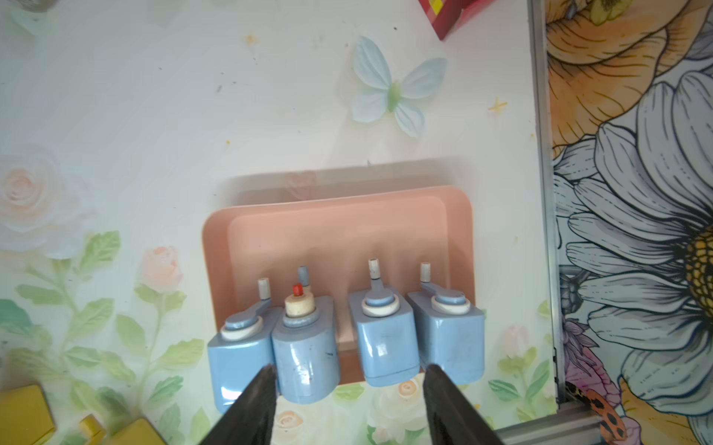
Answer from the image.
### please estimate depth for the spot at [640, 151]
Maybe 10.7 inches.

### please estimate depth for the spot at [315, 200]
Maybe 11.0 inches.

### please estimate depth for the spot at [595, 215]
Maybe 12.7 inches.

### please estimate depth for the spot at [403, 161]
Maybe 11.5 inches.

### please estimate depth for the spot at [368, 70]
Maybe 11.1 inches.

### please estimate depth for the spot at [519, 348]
Maybe 13.0 inches.

